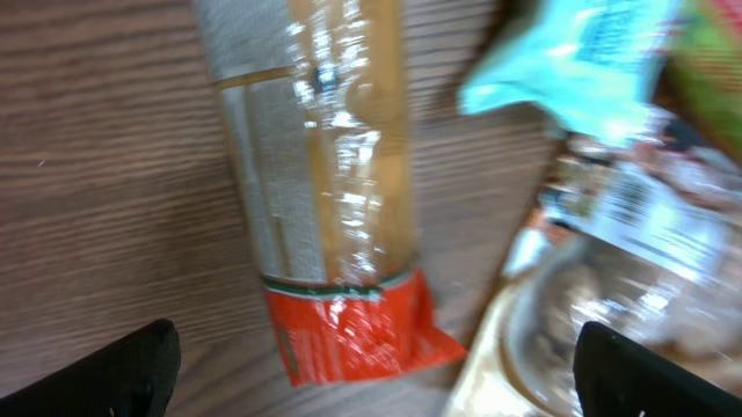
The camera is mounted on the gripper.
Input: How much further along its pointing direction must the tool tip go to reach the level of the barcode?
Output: 9.0 cm
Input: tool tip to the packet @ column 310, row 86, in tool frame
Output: Left: 2.0 cm, then up: 5.3 cm, then forward: 6.2 cm
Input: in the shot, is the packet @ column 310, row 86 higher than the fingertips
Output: Yes
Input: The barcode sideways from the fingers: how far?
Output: Right: 12.2 cm
